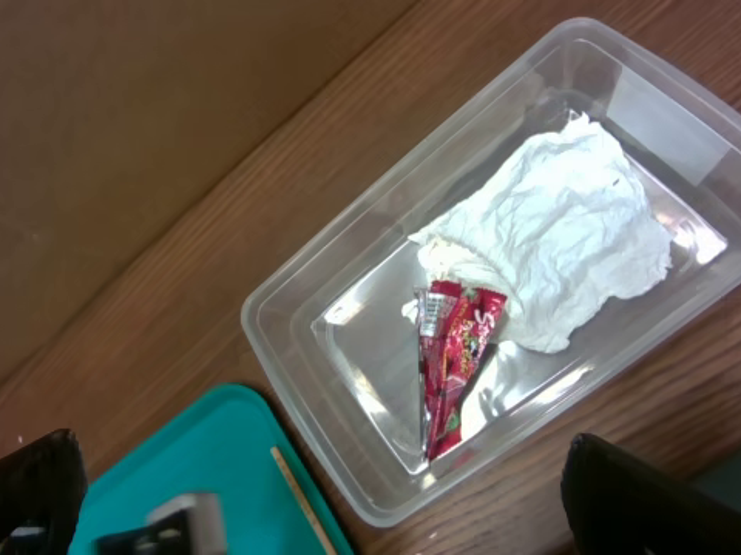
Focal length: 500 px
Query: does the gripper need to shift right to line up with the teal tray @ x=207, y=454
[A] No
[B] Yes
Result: A
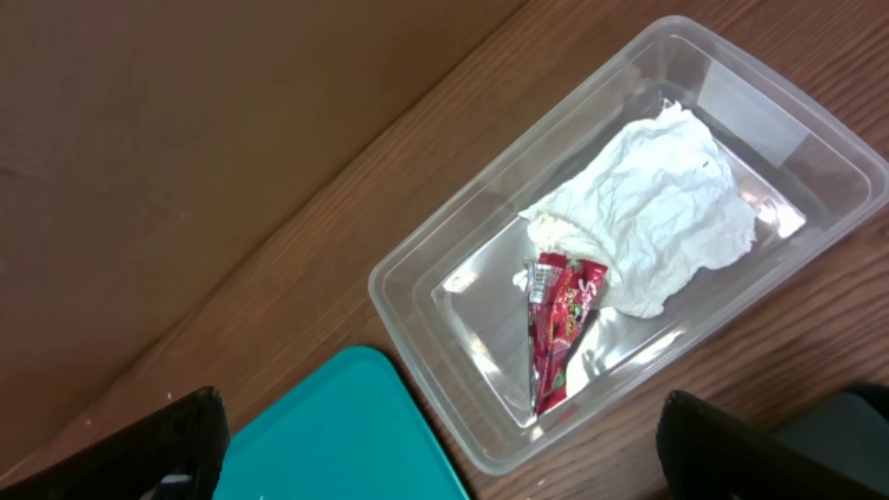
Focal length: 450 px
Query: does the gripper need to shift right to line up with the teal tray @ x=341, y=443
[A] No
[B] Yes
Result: A
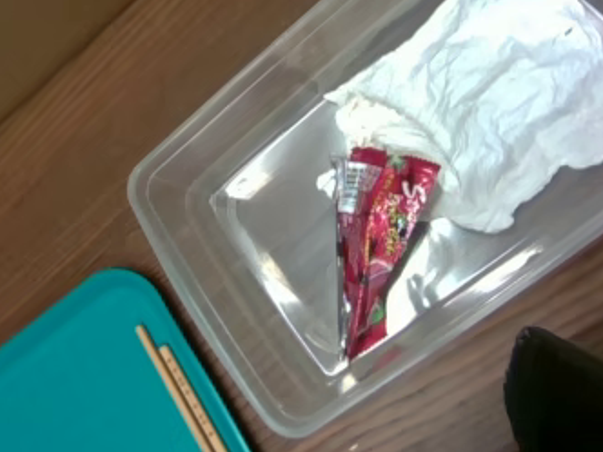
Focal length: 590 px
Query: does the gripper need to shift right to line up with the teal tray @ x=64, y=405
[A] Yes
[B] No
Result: B
